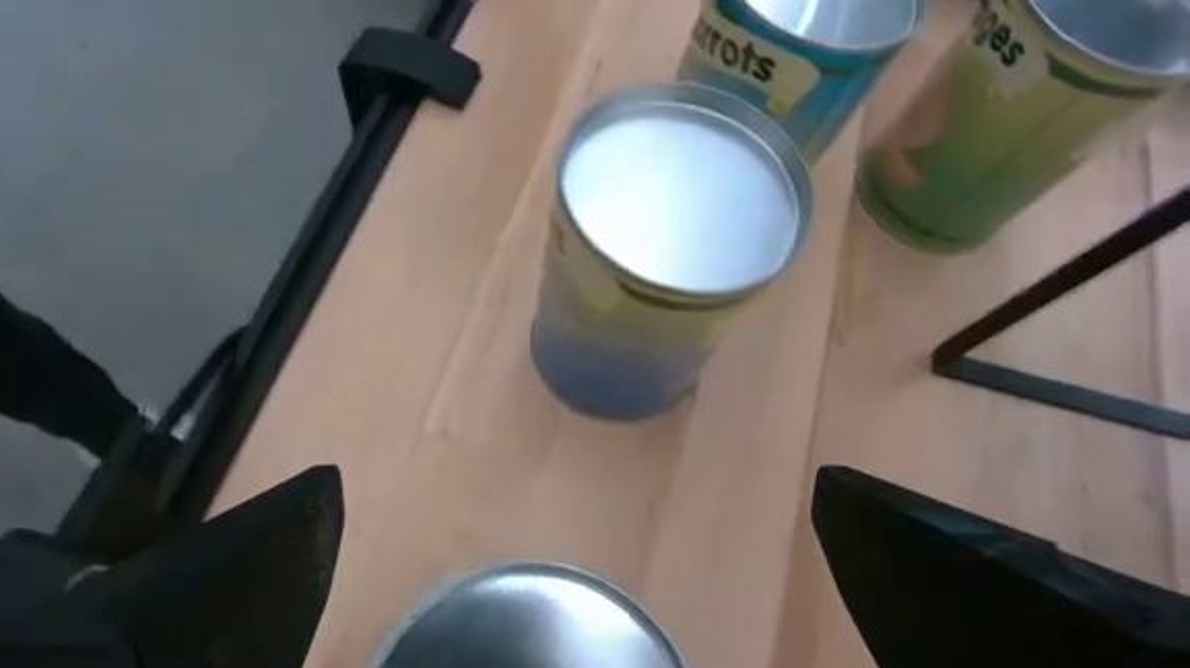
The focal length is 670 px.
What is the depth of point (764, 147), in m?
0.18
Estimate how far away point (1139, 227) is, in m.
0.18
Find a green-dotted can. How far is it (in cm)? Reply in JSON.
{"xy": [1054, 73], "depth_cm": 21.2}
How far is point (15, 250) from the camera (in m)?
1.18
